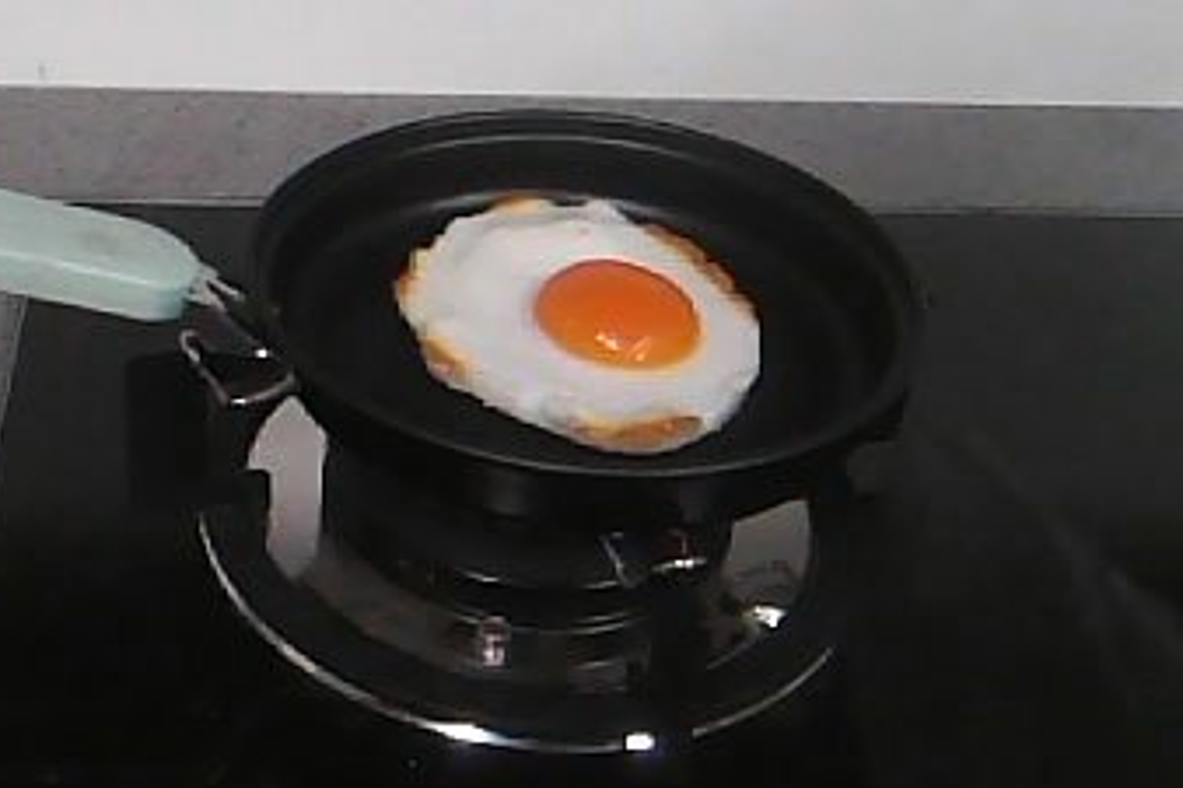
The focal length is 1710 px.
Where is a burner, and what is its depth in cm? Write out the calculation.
Pixel: (477, 628)
Opposite edges: (204, 538), (825, 659)
Span in pixels = sqrt((825 - 204)**2 + (659 - 538)**2) = 633 px
Actual span ~ 15.7 cm
Distance = focal length * actual span / span in pixels = 1710 * 15.7 / 633 = 42.4 cm
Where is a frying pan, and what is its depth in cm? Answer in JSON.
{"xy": [827, 288], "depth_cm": 44.8}
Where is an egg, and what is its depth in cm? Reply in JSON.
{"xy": [579, 316], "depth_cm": 42.3}
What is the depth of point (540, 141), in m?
0.49
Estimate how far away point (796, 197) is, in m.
0.47
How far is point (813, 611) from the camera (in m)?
0.43
